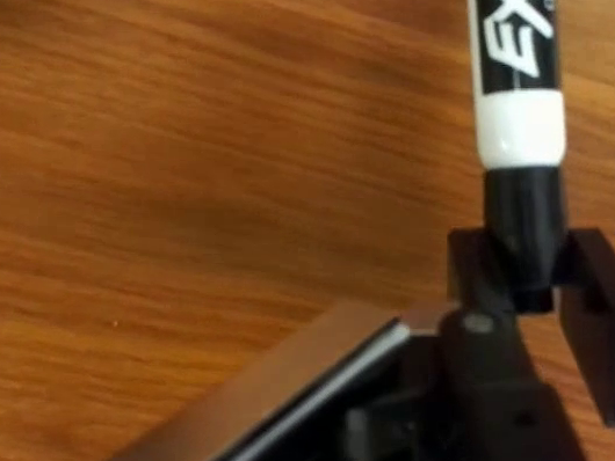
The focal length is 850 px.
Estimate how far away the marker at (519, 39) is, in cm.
16.0
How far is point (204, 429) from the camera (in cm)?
10.1
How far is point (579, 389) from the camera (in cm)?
10.6
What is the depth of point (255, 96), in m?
0.204
